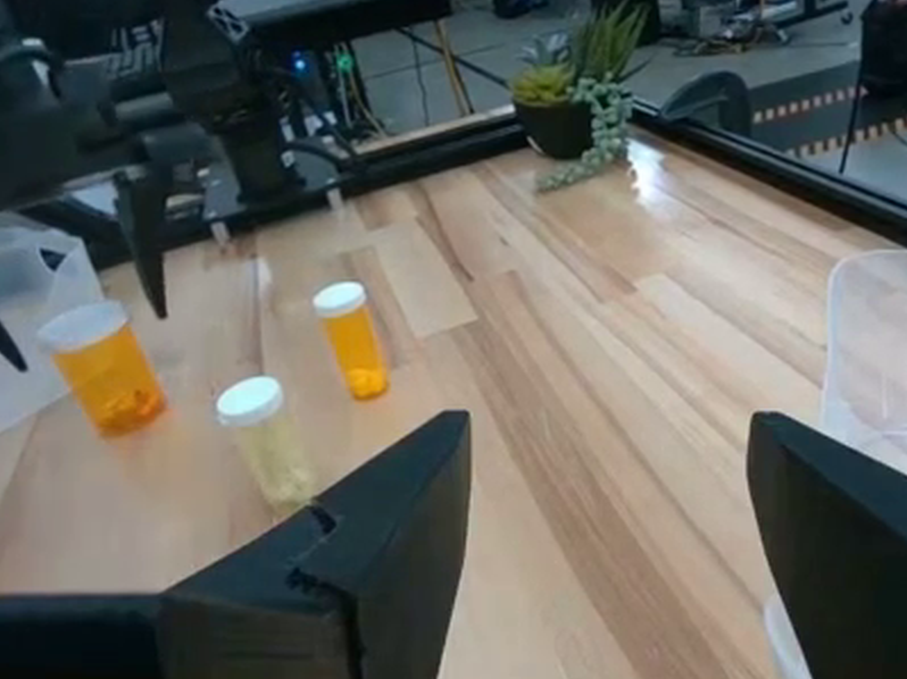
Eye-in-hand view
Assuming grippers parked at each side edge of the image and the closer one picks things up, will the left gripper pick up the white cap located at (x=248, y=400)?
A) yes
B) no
A)
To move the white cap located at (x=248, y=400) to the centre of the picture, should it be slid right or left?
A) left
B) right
B)
